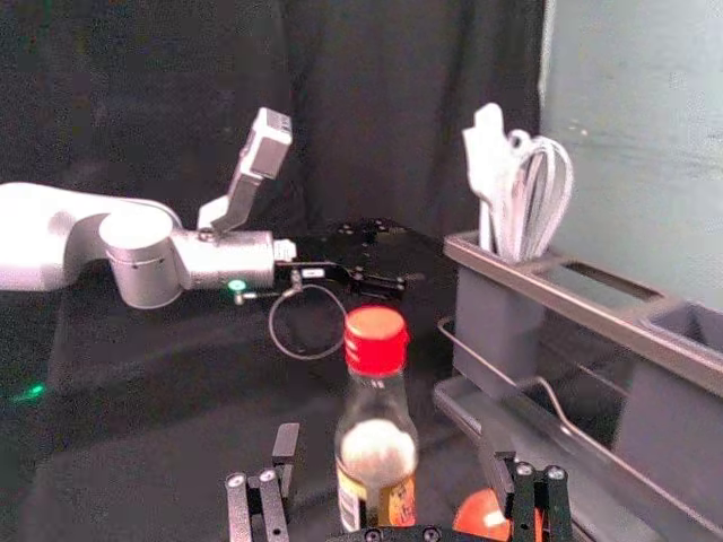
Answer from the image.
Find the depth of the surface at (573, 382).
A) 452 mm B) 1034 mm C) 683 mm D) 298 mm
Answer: A
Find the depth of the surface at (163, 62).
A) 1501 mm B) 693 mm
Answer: B
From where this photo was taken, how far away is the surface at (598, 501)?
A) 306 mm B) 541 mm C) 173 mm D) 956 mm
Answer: A
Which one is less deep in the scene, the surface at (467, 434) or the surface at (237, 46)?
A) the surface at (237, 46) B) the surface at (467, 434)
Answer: B
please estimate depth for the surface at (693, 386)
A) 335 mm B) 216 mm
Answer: B
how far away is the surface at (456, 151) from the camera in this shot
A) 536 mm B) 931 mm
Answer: B
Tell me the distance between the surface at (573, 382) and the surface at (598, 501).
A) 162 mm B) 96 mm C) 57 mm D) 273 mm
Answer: A
